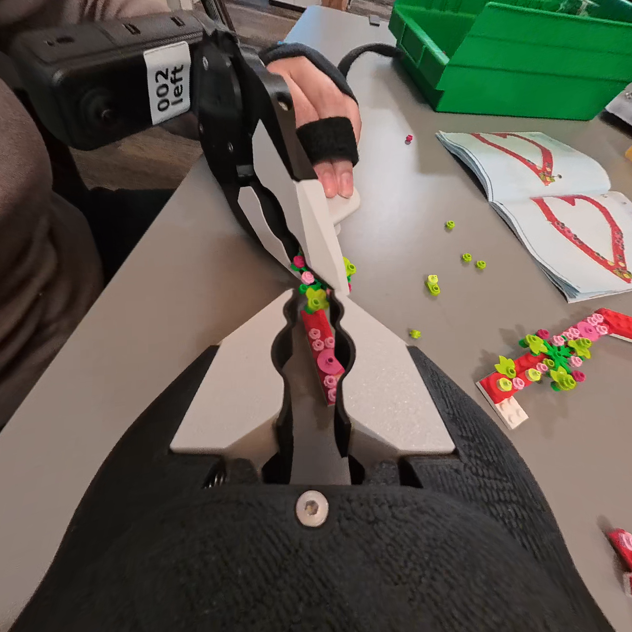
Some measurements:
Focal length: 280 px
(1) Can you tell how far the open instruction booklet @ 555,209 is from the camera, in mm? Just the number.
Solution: 284
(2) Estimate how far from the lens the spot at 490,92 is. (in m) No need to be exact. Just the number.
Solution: 0.36
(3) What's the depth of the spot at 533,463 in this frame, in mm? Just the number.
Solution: 164
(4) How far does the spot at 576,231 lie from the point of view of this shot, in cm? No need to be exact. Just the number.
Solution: 28
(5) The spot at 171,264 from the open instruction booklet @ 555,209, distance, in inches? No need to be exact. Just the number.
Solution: 14
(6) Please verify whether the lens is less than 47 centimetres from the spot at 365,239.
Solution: yes
